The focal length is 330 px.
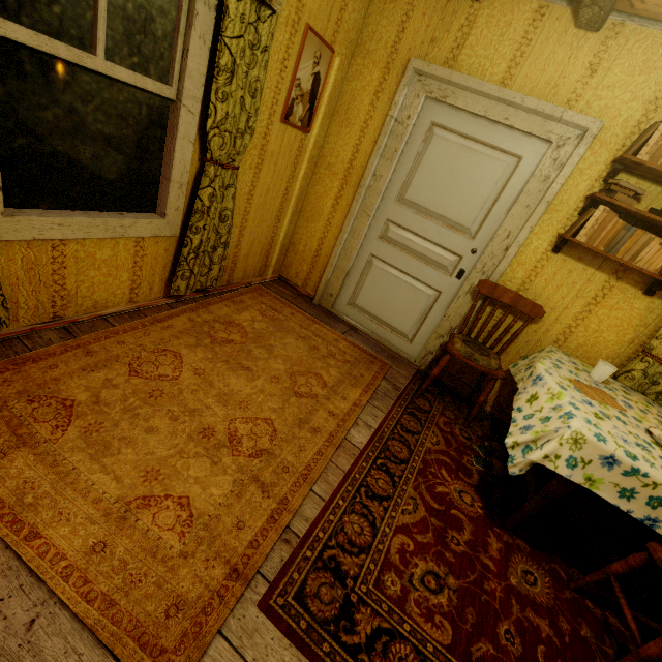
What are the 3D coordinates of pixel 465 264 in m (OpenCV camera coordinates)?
(1.23, -0.61, 3.01)

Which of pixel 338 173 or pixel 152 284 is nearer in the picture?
pixel 152 284

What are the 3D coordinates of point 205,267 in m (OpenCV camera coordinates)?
(-1.03, -0.52, 2.71)

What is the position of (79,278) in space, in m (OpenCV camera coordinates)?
(-1.52, -0.32, 2.00)

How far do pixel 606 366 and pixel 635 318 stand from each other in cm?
60

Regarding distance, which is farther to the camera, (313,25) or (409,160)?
(409,160)

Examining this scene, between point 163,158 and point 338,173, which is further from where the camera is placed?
point 338,173

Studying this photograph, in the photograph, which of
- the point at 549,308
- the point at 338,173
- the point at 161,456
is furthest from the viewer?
the point at 338,173

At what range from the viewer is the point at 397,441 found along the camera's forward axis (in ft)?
7.70

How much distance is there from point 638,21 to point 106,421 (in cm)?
396

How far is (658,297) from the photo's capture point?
243 cm

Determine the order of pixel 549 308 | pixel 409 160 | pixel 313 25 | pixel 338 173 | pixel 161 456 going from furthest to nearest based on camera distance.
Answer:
pixel 338 173
pixel 409 160
pixel 549 308
pixel 313 25
pixel 161 456

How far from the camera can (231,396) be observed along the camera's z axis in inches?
82.4

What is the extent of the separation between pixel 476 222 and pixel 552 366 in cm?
137

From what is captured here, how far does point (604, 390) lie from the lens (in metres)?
2.23

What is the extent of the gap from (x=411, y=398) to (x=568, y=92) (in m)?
2.54

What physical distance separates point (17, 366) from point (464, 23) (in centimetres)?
375

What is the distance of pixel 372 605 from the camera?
4.64 ft

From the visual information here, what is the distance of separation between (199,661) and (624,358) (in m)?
3.27

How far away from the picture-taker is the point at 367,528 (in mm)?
1705

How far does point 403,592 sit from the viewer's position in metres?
1.51

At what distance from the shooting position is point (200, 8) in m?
1.76

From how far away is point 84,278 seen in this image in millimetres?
2025
